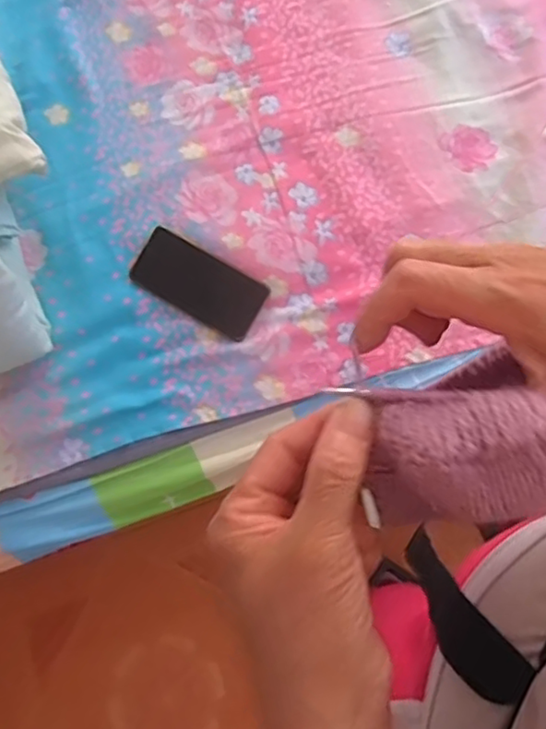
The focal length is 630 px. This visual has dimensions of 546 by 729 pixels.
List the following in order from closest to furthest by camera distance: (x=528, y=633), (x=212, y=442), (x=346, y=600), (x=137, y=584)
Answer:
1. (x=346, y=600)
2. (x=528, y=633)
3. (x=212, y=442)
4. (x=137, y=584)

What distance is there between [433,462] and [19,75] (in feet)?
2.75

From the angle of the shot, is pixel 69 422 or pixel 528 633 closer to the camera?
pixel 528 633

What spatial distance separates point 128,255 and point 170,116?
0.19 m

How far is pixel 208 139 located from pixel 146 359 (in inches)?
11.44

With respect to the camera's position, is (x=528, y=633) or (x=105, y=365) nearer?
(x=528, y=633)

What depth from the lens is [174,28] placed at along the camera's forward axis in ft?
2.72

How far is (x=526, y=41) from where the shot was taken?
0.77 m

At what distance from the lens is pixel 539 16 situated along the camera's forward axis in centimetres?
76.6

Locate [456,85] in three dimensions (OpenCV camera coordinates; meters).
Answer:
(0.237, -0.360, 0.783)

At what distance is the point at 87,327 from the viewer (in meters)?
0.77

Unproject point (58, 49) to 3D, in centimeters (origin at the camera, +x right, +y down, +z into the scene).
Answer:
(-28.8, -42.5, 83.2)

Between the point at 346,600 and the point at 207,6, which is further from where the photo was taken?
the point at 207,6

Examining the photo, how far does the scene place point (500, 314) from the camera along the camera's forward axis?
9.22 inches

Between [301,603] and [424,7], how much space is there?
0.81 m

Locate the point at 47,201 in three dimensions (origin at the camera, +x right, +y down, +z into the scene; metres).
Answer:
(-0.284, -0.207, 0.795)

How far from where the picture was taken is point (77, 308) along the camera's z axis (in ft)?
2.54

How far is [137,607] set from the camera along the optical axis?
1.29 meters

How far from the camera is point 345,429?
0.811ft

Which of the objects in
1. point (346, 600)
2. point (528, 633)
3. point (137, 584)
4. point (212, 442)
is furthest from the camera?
point (137, 584)

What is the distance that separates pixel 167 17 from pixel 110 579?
3.318 feet

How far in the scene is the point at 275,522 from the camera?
0.26 m

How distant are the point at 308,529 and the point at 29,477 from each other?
1.990 ft
